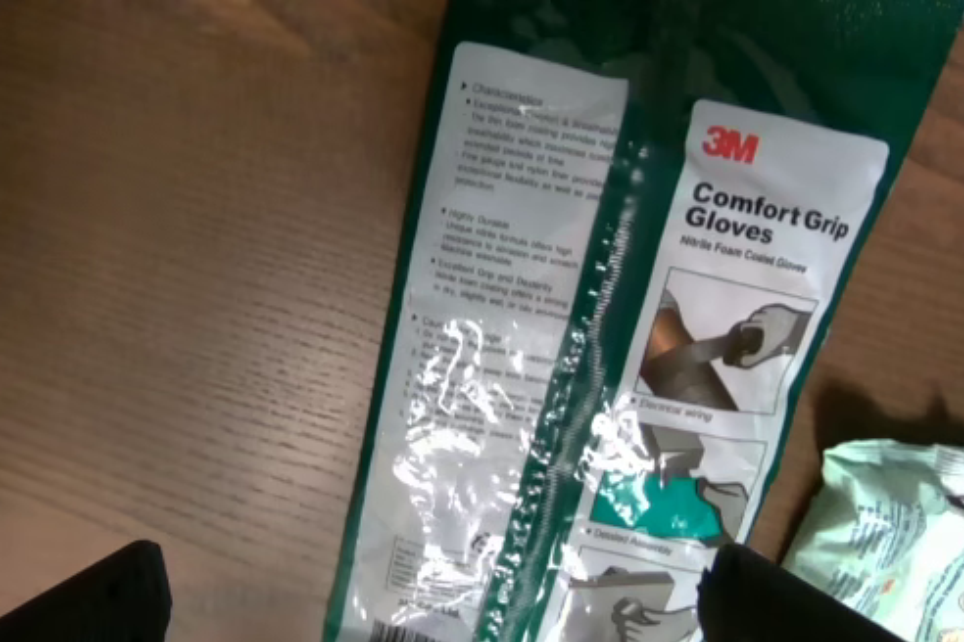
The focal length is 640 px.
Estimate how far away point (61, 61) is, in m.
0.194
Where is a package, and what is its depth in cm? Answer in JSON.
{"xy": [667, 137], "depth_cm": 17.8}
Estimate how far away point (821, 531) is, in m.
0.209
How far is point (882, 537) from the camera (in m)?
0.193
